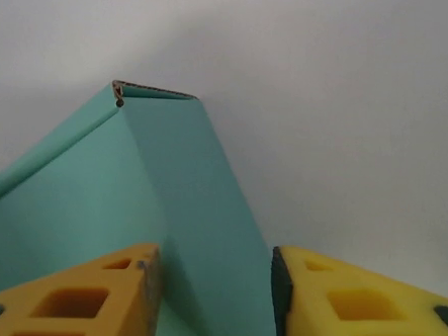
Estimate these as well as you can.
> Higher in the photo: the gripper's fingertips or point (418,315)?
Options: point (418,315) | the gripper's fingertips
the gripper's fingertips
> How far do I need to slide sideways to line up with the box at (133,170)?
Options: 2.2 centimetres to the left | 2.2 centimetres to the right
2.2 centimetres to the left
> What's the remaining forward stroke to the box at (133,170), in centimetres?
1.7 centimetres
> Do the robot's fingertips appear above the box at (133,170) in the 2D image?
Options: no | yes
no
